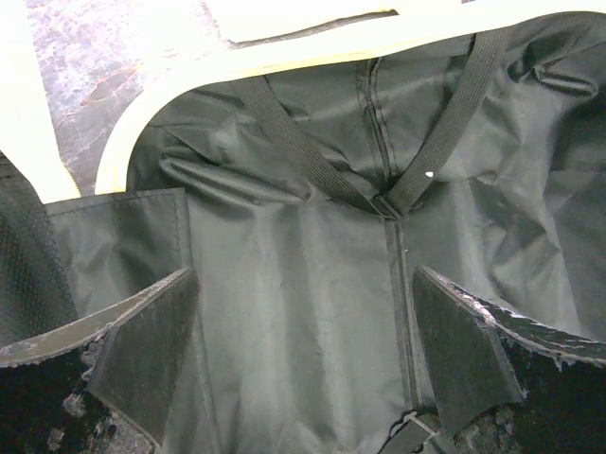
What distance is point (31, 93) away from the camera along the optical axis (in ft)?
1.21

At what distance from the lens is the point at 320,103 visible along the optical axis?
300 mm

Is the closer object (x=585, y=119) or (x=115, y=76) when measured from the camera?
(x=585, y=119)

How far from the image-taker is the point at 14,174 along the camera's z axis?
22.6 centimetres

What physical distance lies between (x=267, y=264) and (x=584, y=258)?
0.28 metres

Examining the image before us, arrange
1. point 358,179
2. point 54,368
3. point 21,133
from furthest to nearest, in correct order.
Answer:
point 358,179 → point 21,133 → point 54,368

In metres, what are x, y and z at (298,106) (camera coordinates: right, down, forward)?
(-0.008, -0.097, 0.298)

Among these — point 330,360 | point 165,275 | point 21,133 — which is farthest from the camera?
point 330,360

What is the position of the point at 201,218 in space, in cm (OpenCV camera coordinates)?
(-9.2, -0.7, 31.5)

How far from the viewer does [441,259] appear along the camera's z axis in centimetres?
33.0

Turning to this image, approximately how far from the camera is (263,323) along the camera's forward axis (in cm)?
33.3

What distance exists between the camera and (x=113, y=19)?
35.7 cm

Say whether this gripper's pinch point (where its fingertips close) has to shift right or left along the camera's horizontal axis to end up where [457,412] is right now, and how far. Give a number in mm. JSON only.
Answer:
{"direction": "right", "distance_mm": 44}

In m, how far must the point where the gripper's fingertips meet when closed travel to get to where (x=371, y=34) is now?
0.17

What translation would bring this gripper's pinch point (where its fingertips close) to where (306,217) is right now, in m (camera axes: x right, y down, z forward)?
(0.000, -0.027, 0.184)

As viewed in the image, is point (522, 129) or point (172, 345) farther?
point (522, 129)

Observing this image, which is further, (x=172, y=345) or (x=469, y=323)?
(x=172, y=345)

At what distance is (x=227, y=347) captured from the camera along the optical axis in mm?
329

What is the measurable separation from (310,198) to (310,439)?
0.23 meters

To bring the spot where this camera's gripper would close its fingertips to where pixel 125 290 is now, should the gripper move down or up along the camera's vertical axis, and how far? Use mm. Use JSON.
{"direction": "down", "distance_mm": 26}

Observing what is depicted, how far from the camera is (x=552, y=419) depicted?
64 mm

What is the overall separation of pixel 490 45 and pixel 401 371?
0.922ft

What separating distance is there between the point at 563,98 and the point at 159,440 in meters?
0.36

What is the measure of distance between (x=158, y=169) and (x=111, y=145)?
0.05 meters

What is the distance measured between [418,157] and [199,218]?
189mm

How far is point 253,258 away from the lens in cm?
33.1

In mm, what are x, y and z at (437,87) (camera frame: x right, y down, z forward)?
(105, -113, 298)
